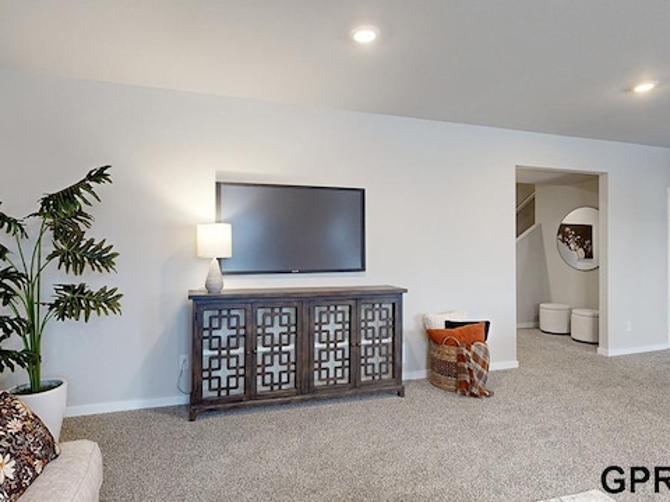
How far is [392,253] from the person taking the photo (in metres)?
3.97

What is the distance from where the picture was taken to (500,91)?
3368 millimetres

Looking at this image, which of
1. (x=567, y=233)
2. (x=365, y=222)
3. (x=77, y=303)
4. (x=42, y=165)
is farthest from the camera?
(x=567, y=233)

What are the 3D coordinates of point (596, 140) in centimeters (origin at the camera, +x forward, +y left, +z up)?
(485, -291, 124)

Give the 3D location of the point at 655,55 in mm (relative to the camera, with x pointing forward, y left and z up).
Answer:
(2791, -2040, 1252)

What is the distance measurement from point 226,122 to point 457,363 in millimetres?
2759

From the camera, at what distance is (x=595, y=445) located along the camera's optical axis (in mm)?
2651

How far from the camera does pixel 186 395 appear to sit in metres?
3.29

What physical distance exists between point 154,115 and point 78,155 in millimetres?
626

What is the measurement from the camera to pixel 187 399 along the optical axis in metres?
3.30

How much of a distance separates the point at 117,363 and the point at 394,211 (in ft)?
8.66

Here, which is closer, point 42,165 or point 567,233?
point 42,165

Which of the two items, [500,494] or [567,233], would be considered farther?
[567,233]

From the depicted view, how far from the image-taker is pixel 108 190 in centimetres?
312

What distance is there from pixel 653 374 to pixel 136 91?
17.3ft

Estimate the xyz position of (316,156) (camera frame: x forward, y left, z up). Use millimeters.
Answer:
(3699, 169, 823)

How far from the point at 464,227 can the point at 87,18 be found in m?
3.46

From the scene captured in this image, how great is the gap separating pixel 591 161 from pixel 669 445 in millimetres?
3191

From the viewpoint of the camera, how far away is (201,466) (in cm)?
234

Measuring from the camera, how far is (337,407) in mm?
3222

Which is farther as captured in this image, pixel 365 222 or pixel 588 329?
pixel 588 329

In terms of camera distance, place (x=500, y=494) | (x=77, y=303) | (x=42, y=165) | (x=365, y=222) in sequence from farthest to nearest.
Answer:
(x=365, y=222) → (x=42, y=165) → (x=77, y=303) → (x=500, y=494)

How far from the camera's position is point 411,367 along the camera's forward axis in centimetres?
400
